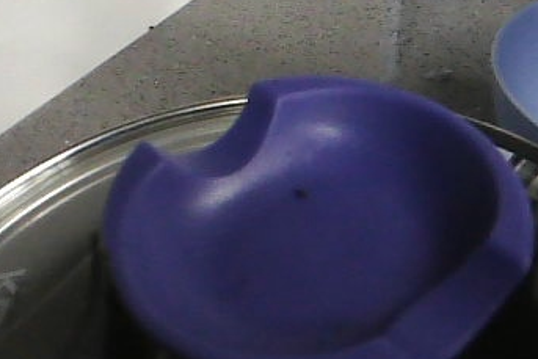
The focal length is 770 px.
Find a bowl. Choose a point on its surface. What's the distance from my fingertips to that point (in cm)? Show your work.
Where the fingertips would meet: at (314, 292), depth ≈ 11.6 cm
Bowl: at (325, 253), depth ≈ 11.3 cm
Forward = object depth − fingertip depth = 11.3 − 11.6 = -0.3 cm
Right of the fingertips ≈ 0.2 cm
Down from the fingertips ≈ -0.7 cm
Total distance = √(forward² + right² + down²) = √((-0.3)² + 0.2² + (-0.7)²) = 0.8 cm
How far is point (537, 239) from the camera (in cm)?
17.9
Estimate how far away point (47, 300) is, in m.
0.107
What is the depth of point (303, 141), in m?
0.128
